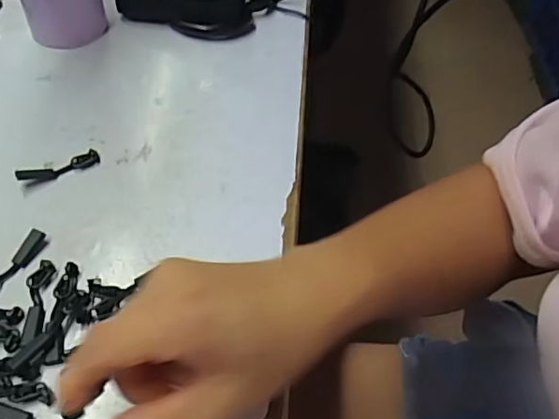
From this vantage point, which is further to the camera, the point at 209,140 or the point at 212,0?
the point at 212,0

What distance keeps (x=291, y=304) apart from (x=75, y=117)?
248 mm

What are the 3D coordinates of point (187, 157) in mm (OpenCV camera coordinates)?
(-64, -36, 361)

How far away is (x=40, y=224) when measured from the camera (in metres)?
0.32

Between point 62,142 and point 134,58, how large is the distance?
0.361 feet

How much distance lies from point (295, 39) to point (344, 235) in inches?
9.60

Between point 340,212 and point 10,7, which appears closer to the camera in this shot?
point 10,7

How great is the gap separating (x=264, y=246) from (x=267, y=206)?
3.3 cm

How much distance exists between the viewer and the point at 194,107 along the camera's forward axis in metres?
0.40

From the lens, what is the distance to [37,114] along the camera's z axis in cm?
38.0

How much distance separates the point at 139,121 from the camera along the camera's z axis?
38.3 centimetres

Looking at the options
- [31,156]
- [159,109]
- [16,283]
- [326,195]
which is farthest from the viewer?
[326,195]

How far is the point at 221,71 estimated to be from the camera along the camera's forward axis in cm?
42.5

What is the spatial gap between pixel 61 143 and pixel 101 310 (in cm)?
14.5

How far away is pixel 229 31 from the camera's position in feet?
1.46

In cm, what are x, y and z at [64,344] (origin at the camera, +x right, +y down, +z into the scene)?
(-11.4, 7.2, 27.0)

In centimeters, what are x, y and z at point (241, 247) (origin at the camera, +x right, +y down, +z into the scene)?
(-2.3, 2.3, 31.7)

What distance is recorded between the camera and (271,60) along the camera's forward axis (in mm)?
447

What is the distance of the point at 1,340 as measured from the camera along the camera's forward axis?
0.26m

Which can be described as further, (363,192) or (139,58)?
(363,192)

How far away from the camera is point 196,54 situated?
43.8cm

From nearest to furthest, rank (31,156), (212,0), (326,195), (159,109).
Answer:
(31,156), (159,109), (212,0), (326,195)

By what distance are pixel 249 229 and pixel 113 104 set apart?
0.508 ft
